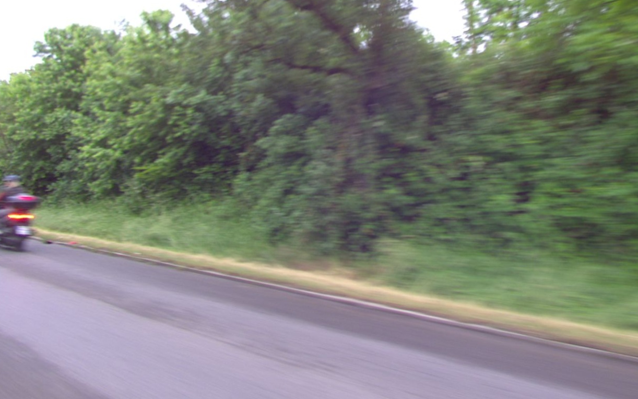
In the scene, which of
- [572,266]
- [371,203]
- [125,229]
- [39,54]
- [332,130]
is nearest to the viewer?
[572,266]

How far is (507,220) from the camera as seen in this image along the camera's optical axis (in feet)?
29.9

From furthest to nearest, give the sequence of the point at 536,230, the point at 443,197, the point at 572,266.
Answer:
the point at 443,197 > the point at 536,230 > the point at 572,266

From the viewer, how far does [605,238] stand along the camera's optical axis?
8430mm

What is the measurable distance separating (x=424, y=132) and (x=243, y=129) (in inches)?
367

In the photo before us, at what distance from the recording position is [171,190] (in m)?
18.8

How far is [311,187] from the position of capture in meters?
13.4

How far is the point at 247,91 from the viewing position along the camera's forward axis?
16800 millimetres

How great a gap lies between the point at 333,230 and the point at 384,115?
8.45ft

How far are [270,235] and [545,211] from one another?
6547mm

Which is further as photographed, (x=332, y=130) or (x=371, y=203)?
(x=332, y=130)

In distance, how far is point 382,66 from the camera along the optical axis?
9.73 metres

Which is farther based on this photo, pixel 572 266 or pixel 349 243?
pixel 349 243

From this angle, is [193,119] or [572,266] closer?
[572,266]

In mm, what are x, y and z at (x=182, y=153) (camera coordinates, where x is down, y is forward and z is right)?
(-1522, 18016, -4649)

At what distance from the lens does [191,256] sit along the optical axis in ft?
42.9

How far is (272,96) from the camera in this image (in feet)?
52.1

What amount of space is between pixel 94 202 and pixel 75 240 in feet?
33.2

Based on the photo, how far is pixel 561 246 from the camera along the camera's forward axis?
8.71 metres

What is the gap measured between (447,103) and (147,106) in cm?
1050

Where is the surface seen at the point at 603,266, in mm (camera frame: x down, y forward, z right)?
(1056, 8301, 4614)

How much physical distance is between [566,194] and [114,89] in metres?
17.0

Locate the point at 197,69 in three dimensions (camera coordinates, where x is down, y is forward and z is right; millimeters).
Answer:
(-4245, 17457, -4067)
